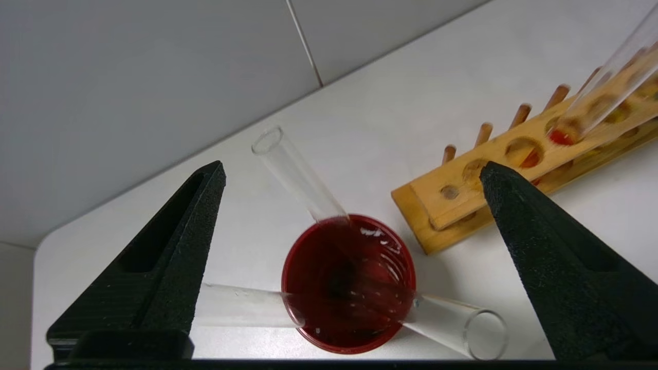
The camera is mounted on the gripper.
Which one is closer to the lens, the red cup at x=308, y=242 or the point at x=79, y=146, in this image?
Answer:
Closer: the red cup at x=308, y=242
Distance of the red cup at x=308, y=242 relative to the point at x=572, y=107? In millimetres, please.
Answer:
I get 190 mm.
Camera-to-point at x=590, y=211 range? In millimetres, please.
Answer:
The camera is 262 mm from the point at x=590, y=211.
Give me the depth of the point at x=94, y=34. In millimetres, please.
Answer:
Roughly 244 mm from the viewpoint.
If you measured from the camera, would the point at x=540, y=93 or the point at x=195, y=156 be closer?
Answer:
The point at x=540, y=93 is the nearer one.
Say which is nearer to the lens: the point at x=572, y=107 or the point at x=149, y=288.
Answer:
The point at x=149, y=288 is in front.
